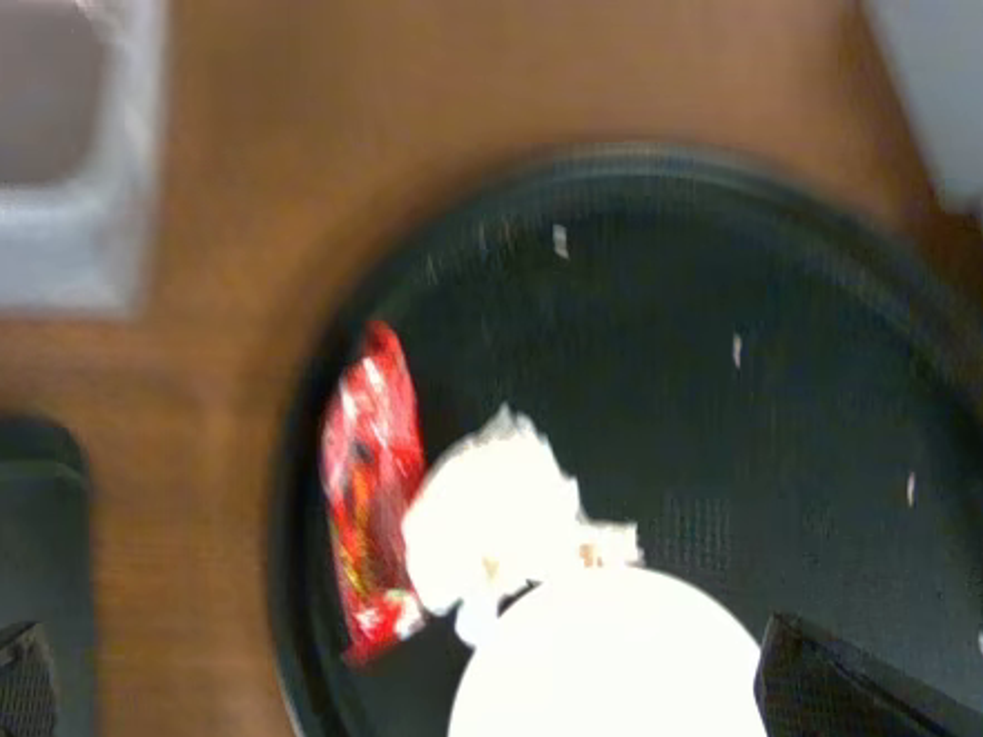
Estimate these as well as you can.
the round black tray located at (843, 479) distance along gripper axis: 8 inches
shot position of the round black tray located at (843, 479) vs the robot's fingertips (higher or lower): higher
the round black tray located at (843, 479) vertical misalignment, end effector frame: 4 inches down
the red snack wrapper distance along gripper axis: 6 inches
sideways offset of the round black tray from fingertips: 8 inches to the right
